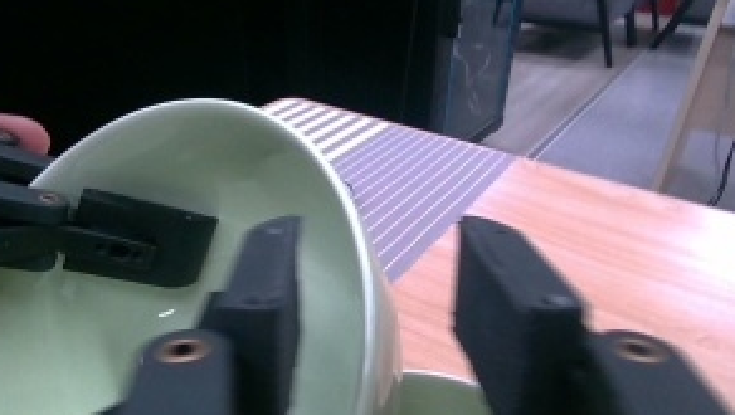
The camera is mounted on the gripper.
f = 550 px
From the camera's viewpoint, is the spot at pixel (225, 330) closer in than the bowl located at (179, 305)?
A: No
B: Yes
B
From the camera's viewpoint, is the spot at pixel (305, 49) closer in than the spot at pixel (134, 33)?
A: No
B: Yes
A
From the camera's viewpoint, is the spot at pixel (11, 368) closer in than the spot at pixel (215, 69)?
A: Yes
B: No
A
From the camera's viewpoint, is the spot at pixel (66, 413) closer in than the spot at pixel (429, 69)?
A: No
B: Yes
B
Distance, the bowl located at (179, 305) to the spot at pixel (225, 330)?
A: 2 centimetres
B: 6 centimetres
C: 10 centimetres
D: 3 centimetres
C
